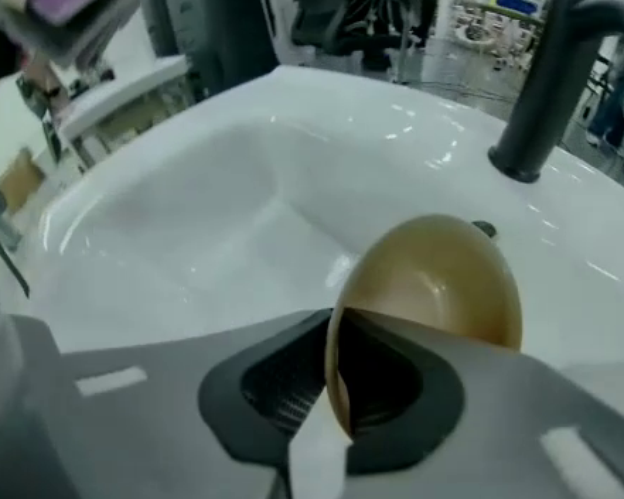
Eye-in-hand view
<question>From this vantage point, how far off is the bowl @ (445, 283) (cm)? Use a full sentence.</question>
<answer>The bowl @ (445, 283) sits 13.3 cm from the camera.</answer>
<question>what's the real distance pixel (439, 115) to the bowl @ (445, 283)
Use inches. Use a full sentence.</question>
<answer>Taking depth into account, pixel (439, 115) and the bowl @ (445, 283) are 6.3 in apart.</answer>
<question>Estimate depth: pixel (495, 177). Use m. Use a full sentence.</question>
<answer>Pixel (495, 177) has a depth from the camera of 0.121 m.</answer>
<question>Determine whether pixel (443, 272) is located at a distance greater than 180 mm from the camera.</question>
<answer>nope</answer>
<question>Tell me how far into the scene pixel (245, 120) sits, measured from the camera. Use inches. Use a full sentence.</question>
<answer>The depth of pixel (245, 120) is 8.6 in.</answer>
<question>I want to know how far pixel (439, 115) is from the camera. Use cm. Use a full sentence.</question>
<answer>Pixel (439, 115) appears at a camera distance of 15.7 cm.</answer>
